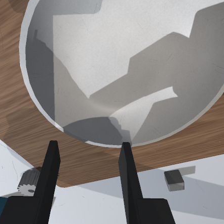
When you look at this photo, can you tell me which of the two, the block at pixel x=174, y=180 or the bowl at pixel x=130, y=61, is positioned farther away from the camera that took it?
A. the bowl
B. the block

B

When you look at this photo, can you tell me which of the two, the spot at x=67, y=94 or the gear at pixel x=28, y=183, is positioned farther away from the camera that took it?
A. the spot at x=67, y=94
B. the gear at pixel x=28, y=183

B

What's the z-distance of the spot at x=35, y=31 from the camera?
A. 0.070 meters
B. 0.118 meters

A

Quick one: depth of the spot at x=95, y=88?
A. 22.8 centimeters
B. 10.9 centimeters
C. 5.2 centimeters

B

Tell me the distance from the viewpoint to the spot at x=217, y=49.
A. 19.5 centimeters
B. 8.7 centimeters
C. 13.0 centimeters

B

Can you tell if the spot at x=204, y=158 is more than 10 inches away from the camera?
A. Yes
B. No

B

